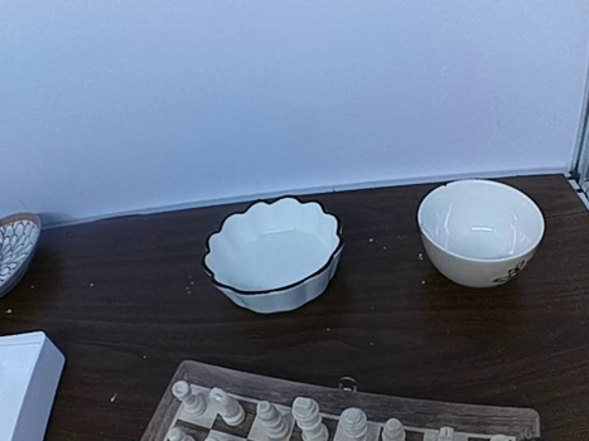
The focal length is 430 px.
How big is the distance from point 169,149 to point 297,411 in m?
0.417

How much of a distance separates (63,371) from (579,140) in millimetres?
694

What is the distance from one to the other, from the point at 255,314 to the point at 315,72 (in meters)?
0.282

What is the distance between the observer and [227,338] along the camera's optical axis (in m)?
0.388

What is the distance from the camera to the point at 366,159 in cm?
54.6

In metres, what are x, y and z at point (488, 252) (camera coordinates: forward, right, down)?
(0.388, 0.190, 0.030)

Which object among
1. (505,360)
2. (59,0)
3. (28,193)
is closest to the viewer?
(505,360)

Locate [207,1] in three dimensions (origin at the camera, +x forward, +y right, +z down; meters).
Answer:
(0.438, -0.102, -0.248)

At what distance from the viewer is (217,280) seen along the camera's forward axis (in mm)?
405

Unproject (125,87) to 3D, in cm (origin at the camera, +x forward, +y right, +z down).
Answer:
(50.7, -21.9, -17.2)

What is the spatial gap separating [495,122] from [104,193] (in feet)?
1.842

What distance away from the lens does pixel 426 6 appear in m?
0.420

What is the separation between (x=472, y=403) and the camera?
0.286 m

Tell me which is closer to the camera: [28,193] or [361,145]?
[361,145]

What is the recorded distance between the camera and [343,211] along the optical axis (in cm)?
50.8

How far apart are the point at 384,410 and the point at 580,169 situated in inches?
17.86

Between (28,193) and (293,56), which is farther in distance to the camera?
(28,193)

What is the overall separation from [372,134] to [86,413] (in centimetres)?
45.0

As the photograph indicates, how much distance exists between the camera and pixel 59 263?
1.764 ft

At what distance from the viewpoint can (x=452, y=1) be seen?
0.412m

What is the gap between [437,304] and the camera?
0.373 meters

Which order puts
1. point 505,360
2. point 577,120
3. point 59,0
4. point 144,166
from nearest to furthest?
1. point 505,360
2. point 59,0
3. point 577,120
4. point 144,166

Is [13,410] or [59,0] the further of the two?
[59,0]
